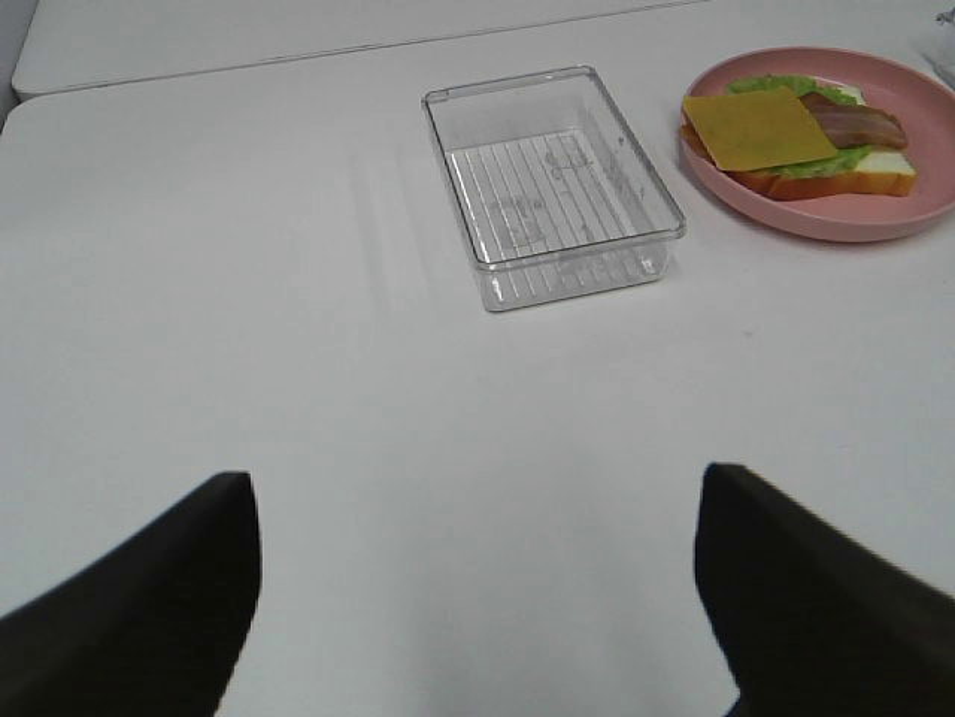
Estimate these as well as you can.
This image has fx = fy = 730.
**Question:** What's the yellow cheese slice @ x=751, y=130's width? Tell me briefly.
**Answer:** Maybe 3.3in.

